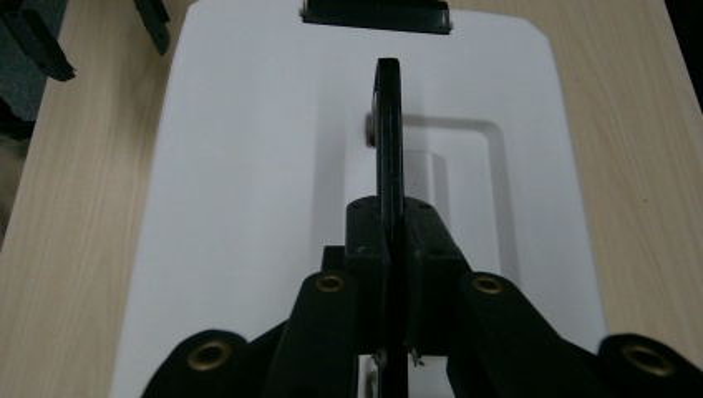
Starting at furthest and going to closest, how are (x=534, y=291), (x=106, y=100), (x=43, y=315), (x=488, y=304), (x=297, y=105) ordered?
(x=106, y=100) > (x=43, y=315) > (x=297, y=105) > (x=534, y=291) > (x=488, y=304)

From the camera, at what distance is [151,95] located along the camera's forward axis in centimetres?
30.1

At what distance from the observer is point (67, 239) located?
0.262 meters

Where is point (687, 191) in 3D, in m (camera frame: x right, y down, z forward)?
(0.312, -0.007, 0.332)

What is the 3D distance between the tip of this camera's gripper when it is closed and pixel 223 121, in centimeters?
8.8

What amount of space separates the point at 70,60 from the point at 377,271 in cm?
35.8

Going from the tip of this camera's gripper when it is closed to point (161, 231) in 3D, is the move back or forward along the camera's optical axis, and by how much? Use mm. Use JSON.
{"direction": "forward", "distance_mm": 27}

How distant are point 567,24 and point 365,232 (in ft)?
1.343

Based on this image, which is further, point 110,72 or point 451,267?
point 110,72

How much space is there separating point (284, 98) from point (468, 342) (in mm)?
130

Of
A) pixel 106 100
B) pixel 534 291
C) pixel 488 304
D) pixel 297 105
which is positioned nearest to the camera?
pixel 488 304

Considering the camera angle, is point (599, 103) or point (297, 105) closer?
point (297, 105)

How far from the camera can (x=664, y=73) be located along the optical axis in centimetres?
36.7

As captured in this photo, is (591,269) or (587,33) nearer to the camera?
(591,269)

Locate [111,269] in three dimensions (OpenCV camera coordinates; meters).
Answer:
(-0.173, 0.051, 0.258)

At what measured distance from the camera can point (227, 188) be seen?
5.80 inches

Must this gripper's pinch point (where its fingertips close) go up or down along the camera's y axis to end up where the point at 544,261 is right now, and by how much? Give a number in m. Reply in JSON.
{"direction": "down", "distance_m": 0.020}

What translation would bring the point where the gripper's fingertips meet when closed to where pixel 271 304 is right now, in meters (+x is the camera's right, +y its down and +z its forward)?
(-0.036, 0.029, 0.009)

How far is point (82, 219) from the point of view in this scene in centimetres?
26.7

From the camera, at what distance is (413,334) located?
0.265ft

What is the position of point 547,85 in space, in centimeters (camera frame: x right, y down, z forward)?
(9.7, -5.6, 17.7)

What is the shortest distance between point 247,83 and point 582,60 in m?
0.355

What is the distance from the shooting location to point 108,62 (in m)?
0.306

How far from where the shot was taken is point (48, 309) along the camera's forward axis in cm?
24.8

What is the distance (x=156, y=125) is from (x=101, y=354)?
0.570 ft

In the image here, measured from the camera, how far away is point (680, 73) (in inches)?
14.54

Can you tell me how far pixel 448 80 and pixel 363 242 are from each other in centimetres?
12.1
